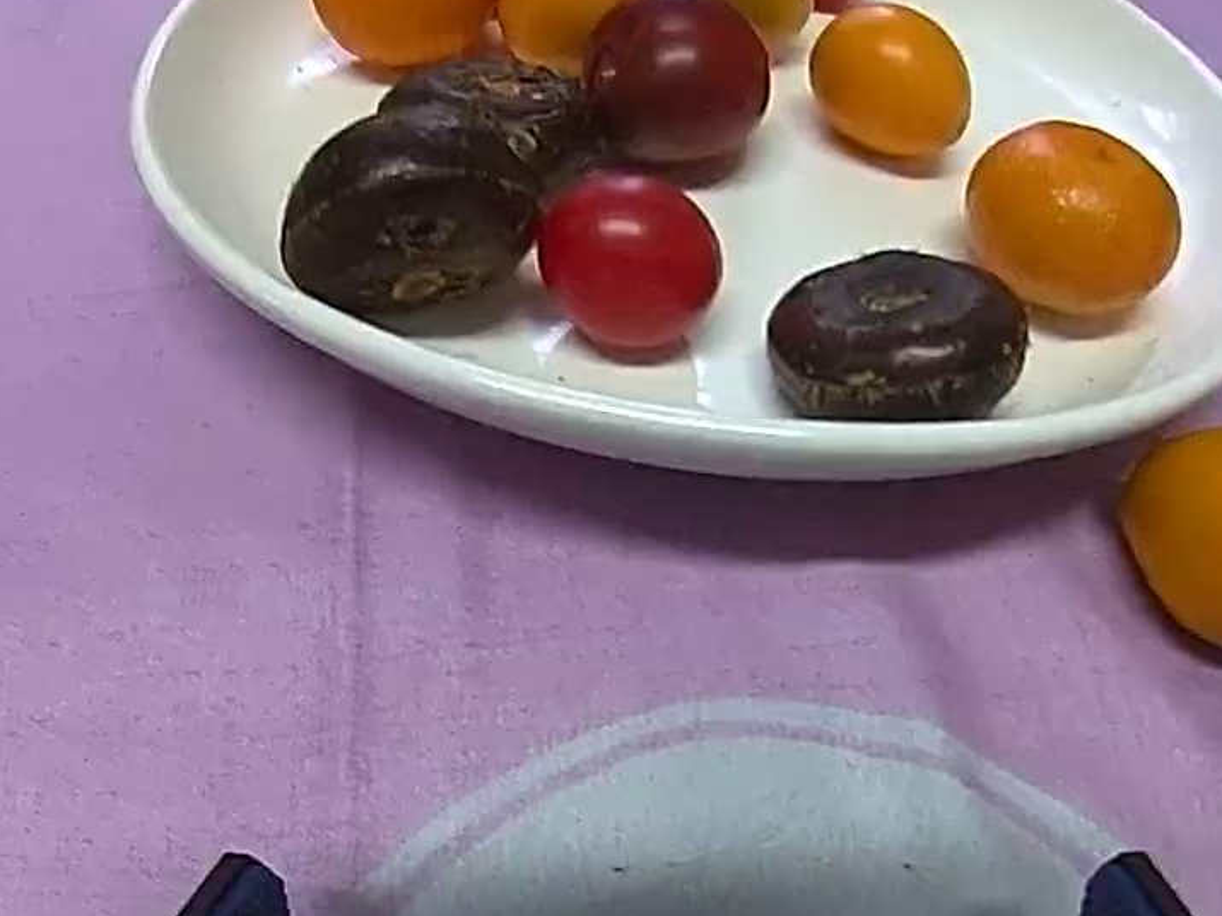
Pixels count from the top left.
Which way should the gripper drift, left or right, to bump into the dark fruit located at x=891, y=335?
right

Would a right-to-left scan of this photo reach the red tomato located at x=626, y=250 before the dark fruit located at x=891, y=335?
no

